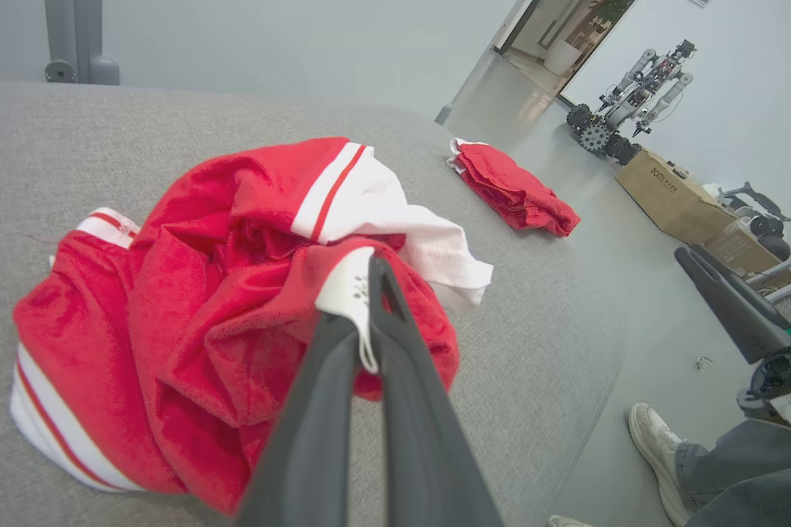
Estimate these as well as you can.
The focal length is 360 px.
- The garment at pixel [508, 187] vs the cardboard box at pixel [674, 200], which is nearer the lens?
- The garment.
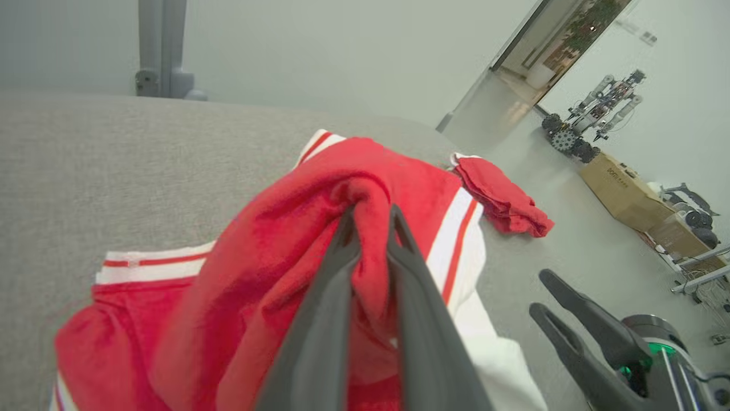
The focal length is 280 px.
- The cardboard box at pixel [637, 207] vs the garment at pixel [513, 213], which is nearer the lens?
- The garment.
